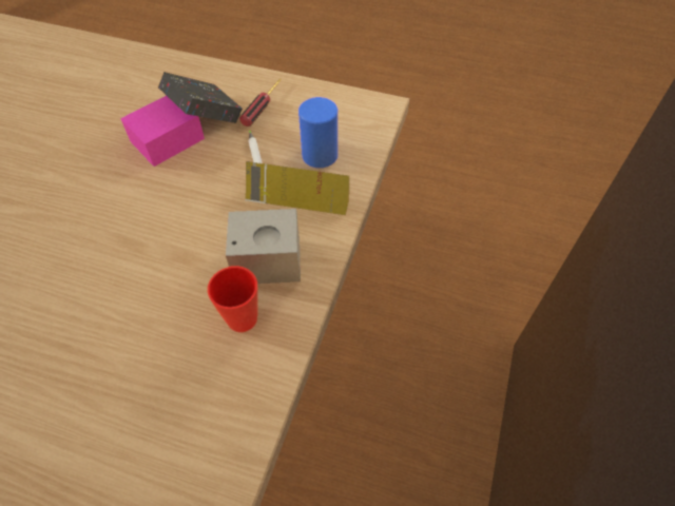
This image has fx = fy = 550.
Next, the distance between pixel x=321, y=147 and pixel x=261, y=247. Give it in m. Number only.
0.189

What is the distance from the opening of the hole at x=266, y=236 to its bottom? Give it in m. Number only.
0.006

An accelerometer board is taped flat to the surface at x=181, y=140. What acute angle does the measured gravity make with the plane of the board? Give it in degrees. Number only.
0

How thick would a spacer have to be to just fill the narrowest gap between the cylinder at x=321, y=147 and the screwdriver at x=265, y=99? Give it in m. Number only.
0.089

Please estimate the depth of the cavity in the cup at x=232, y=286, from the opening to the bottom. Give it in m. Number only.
0.064

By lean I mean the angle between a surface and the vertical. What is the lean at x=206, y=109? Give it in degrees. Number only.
0

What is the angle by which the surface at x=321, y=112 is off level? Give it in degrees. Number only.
0

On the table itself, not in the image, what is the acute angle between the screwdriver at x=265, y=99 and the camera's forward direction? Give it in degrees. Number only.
26

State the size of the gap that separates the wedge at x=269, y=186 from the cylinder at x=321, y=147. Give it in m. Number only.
0.048

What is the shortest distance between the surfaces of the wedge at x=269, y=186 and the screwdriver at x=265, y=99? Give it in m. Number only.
0.112

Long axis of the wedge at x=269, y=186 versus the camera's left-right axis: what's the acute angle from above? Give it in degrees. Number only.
11

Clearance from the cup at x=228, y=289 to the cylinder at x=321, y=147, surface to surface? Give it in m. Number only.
0.220

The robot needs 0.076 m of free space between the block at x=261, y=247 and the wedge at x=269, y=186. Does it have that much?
nope

